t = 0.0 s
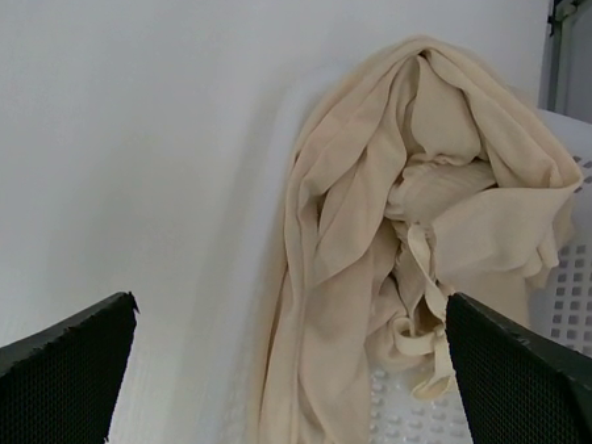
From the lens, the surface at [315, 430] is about 12.4 inches away.
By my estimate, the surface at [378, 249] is 12.8 inches from the camera.
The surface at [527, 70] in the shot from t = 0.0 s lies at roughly 17.2 inches from the camera.
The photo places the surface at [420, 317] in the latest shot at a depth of 12.9 inches.
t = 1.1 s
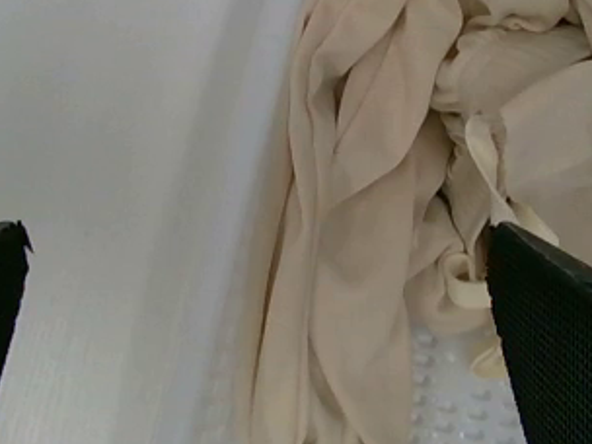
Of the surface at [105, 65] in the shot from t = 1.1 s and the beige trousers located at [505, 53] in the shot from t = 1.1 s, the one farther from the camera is the surface at [105, 65] in the shot from t = 1.1 s.
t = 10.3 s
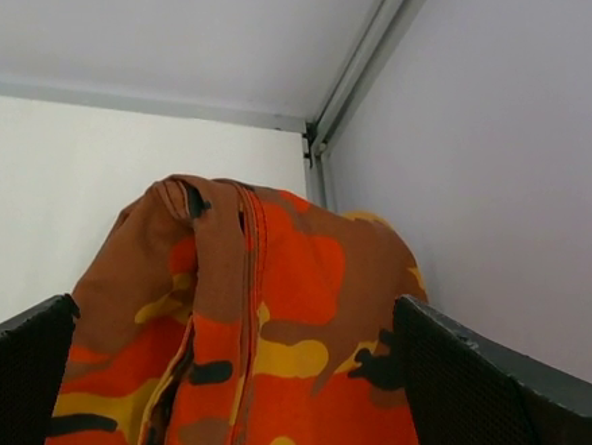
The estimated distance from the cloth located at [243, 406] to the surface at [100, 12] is 15.5 inches.
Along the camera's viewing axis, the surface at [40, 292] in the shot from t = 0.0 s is 14.1 inches out.
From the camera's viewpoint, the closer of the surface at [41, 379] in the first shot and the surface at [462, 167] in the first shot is the surface at [41, 379] in the first shot.
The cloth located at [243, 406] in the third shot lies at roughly 11.8 inches from the camera.
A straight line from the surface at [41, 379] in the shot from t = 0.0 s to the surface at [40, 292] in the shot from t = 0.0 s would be 11.6 inches long.
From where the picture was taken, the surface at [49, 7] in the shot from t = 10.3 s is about 18.8 inches away.
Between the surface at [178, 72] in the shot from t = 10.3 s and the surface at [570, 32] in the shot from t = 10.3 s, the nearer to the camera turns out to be the surface at [570, 32] in the shot from t = 10.3 s.
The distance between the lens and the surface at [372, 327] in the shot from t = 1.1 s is 12.9 inches.
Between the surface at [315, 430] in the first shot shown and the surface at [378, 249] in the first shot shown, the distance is 4.7 inches.
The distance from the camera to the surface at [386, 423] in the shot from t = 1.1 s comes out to 13.7 inches.
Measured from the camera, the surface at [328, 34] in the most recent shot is 21.6 inches away.
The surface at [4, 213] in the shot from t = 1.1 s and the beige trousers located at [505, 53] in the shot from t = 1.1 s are 9.8 inches apart.
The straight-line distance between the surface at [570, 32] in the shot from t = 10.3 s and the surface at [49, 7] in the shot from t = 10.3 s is 16.9 inches.
